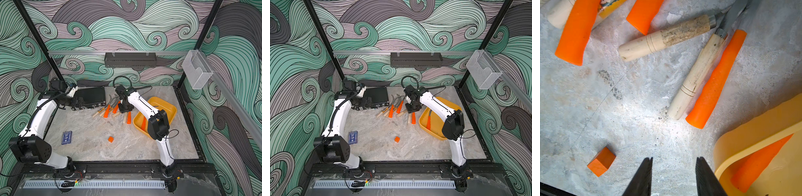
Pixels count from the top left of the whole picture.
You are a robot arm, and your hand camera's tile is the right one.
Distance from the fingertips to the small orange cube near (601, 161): twenty centimetres.
